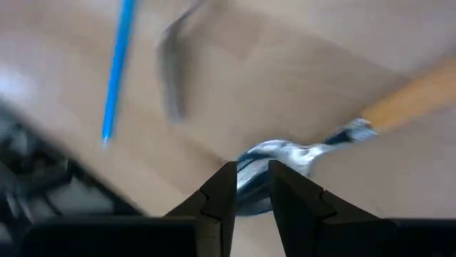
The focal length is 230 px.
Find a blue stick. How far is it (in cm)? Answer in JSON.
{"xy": [127, 11], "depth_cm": 16.2}
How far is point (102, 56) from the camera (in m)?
0.182
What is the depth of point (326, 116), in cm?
13.0
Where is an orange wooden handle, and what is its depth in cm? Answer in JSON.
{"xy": [428, 93], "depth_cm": 11.0}
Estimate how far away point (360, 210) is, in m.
0.061
